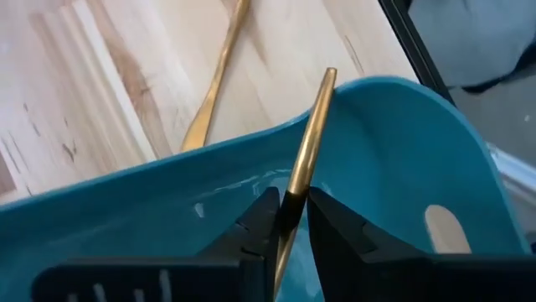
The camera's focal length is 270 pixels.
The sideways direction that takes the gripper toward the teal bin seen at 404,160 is right.
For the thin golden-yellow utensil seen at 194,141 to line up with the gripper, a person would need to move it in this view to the right.
